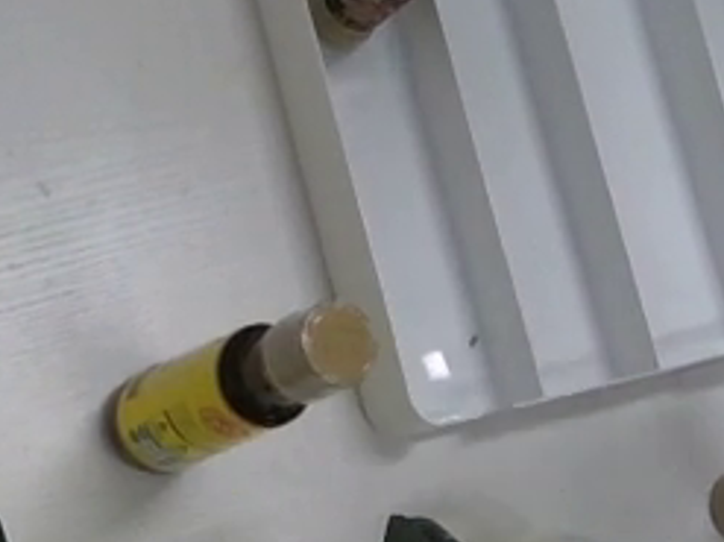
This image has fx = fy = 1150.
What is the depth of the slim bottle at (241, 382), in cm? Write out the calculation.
Physical size ≈ 3.4 cm
Endpoints: (223, 339), (262, 431)
Size in the image = √((262 − 223)² + (431 − 339)²) = 100 px
Depth = focal length × physical size / size in the image = 1150 × 3.4 / 100 = 39.1 cm
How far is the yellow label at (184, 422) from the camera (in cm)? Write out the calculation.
Physical size ≈ 3.7 cm
Endpoints: (161, 367), (200, 459)
Size in the image = √((200 − 161)² + (459 − 367)²) = 100 px
Depth = focal length × physical size / size in the image = 1150 × 3.7 / 100 = 42.5 cm
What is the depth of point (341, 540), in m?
0.517
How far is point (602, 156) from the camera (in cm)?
63.1
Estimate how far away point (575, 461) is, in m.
0.590
